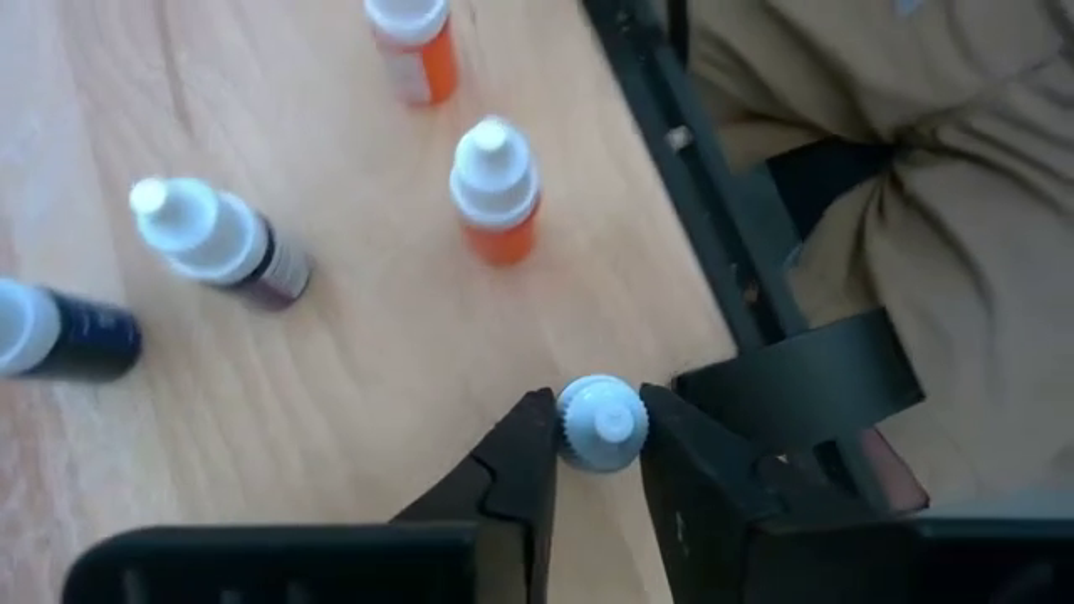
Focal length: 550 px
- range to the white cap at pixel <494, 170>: 3.9 in
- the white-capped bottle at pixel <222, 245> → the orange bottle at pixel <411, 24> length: 2.4 in
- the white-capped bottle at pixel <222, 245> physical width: 0.7 in
